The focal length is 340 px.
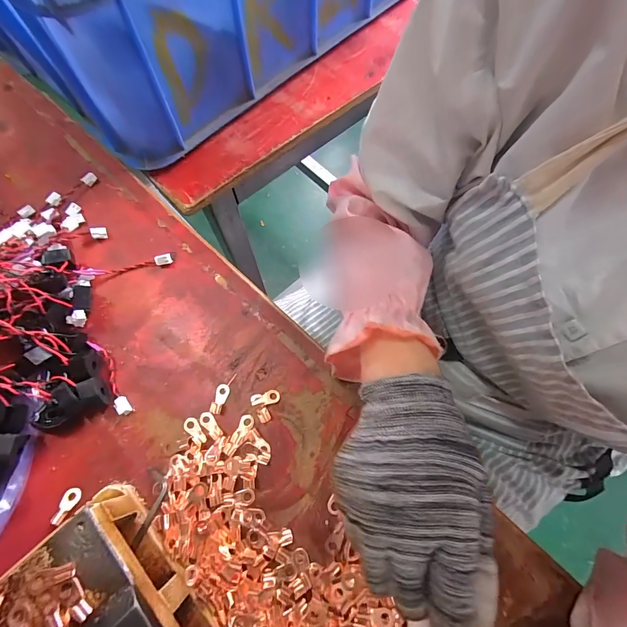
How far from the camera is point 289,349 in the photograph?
1.035ft

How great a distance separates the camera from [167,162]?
403mm

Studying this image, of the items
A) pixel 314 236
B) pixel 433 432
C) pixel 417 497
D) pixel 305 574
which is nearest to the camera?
pixel 417 497

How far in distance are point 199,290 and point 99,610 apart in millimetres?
243

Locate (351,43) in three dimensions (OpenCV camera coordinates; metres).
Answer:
(0.054, -0.386, 0.481)

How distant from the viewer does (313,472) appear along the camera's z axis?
0.28 metres

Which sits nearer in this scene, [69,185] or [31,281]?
[31,281]

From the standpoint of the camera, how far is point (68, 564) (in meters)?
0.20

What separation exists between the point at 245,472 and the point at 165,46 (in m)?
0.41

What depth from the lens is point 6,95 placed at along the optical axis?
436 mm

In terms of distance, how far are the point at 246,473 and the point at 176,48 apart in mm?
414

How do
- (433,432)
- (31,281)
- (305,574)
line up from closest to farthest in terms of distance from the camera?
(433,432) < (305,574) < (31,281)

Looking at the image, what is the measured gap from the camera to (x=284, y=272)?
1115 mm

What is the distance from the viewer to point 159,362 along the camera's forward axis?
310 millimetres

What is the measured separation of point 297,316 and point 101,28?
0.38m

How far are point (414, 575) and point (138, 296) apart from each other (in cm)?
31.8

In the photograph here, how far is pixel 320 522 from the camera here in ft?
0.87

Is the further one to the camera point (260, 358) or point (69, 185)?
point (69, 185)

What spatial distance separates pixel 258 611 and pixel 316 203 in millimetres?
1118

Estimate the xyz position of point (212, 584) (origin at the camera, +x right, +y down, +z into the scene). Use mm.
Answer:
(-74, 196, 244)

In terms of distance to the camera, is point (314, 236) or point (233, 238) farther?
point (314, 236)

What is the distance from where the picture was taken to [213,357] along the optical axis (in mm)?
314

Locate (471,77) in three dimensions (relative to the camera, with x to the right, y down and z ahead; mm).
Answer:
(85, -127, 180)
